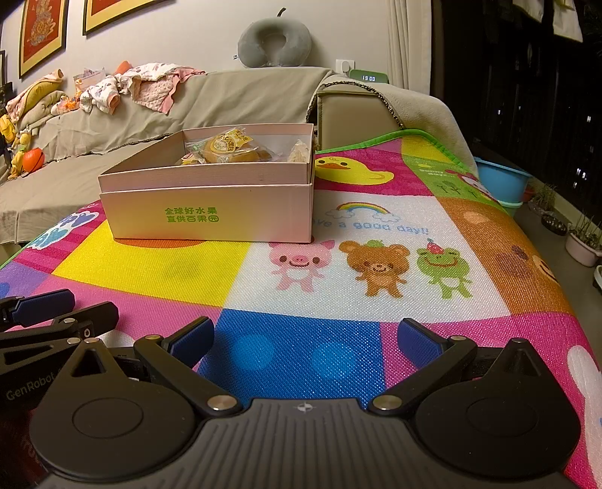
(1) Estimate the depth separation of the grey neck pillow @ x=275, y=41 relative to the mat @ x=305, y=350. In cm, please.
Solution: About 84.2 centimeters.
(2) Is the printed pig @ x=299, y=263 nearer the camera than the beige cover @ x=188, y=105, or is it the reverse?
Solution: The printed pig.
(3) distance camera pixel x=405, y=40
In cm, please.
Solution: About 67.5 centimeters.
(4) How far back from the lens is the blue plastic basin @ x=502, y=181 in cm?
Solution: About 91.5 centimeters.
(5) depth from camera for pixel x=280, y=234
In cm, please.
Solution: About 22.9 centimeters.
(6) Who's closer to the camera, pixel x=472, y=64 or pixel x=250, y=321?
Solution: Pixel x=250, y=321.
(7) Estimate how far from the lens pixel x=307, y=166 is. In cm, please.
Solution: About 20.0 centimeters.
